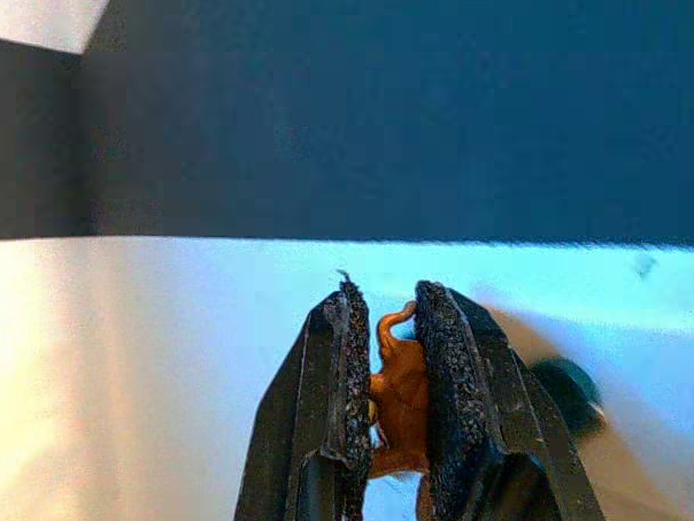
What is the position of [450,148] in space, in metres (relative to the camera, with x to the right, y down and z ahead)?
(0.028, -0.030, 0.123)

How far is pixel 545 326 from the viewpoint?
0.105m

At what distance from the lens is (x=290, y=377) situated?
0.081 metres

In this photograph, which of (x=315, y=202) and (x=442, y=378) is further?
(x=315, y=202)

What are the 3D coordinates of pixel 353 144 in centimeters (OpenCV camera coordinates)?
(0.2, -3.9, 15.4)

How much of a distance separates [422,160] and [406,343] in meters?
0.055

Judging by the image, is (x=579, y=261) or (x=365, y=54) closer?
(x=579, y=261)

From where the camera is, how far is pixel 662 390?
8.7cm

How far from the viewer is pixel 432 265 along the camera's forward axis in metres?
0.132

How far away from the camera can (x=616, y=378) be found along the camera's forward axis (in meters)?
0.093

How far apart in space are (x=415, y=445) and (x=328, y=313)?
3.1 centimetres

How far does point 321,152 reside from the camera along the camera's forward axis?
169 millimetres

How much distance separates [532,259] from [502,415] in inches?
1.88

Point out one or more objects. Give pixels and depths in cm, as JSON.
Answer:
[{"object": "orange key tag", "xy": [400, 406], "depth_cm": 9.3}]

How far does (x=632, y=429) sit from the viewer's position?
91mm

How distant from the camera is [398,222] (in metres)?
0.141

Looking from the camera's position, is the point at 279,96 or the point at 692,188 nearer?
the point at 692,188
